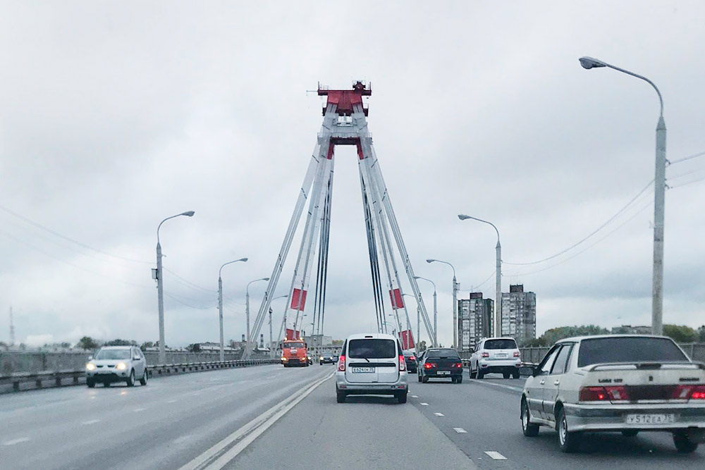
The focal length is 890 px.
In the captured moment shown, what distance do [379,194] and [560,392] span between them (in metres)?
64.4

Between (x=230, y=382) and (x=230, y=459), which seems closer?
(x=230, y=459)

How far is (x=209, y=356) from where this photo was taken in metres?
76.1

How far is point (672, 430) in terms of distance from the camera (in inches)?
443

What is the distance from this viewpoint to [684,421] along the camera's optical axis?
36.4ft

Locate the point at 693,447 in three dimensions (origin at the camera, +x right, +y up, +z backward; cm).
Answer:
(455, -283, -1191)

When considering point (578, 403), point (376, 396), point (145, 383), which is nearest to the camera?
point (578, 403)

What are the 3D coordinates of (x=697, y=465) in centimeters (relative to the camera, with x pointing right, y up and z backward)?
(418, -279, -1080)

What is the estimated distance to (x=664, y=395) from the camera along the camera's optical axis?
11.1 meters

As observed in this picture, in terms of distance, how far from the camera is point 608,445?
42.8ft

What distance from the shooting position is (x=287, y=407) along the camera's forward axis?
21.9 meters

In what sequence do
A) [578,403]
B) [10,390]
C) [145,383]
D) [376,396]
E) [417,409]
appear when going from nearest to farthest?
[578,403], [417,409], [376,396], [10,390], [145,383]

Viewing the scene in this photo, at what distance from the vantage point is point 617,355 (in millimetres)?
12266

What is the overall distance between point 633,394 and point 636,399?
71mm

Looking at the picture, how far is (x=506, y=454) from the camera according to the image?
11906 millimetres

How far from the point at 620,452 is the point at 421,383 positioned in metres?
26.5

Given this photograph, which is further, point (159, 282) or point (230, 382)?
point (159, 282)

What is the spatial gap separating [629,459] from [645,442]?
7.64ft

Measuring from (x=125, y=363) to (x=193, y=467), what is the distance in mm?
27138

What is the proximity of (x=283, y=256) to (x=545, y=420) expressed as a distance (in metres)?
66.4

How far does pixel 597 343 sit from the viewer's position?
12.3m

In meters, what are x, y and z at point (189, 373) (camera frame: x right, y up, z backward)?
(-10.93, -9.34, -60.00)

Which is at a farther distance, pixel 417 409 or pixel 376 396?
pixel 376 396
